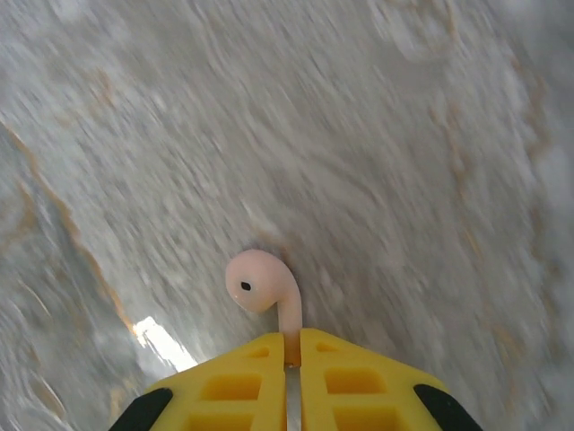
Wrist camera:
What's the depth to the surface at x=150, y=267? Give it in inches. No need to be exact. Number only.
4

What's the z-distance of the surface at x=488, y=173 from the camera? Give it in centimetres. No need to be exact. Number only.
9

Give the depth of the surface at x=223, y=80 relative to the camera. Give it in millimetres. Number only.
93

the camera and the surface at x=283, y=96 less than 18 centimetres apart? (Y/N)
Y

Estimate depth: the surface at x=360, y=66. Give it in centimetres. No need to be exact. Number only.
9

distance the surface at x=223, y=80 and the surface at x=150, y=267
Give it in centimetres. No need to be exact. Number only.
6

